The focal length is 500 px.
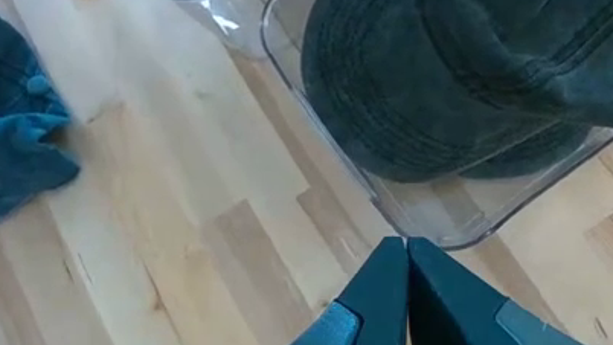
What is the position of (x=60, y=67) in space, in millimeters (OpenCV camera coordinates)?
(-198, -85, 431)

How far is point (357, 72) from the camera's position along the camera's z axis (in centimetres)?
24.5

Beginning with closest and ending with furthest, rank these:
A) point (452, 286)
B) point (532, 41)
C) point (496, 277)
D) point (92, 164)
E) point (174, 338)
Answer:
point (452, 286) → point (532, 41) → point (496, 277) → point (174, 338) → point (92, 164)

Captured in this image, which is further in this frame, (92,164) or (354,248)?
(92,164)

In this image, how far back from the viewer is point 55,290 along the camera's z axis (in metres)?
0.39

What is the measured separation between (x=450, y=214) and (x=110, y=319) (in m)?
0.25

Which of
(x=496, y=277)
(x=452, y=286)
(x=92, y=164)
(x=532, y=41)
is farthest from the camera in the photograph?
(x=92, y=164)

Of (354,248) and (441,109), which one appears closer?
(441,109)

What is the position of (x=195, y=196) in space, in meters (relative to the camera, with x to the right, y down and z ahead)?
(-0.079, 0.017, 0.376)

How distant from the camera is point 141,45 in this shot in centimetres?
41.6

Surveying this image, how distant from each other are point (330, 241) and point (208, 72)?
0.16 m

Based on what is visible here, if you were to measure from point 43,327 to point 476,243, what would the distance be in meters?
0.32

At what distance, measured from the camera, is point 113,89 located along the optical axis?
413mm

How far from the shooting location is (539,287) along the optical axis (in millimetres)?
302

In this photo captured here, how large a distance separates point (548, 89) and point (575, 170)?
0.15 meters

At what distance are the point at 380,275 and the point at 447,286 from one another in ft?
0.04

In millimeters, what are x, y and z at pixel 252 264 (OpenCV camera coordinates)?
(-37, 65, 354)

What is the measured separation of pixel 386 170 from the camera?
0.899ft

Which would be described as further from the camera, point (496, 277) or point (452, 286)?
point (496, 277)

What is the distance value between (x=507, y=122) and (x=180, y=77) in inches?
10.05

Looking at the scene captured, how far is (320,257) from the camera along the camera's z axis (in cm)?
34.2

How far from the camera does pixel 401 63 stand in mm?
232

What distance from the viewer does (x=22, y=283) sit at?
39.5 centimetres
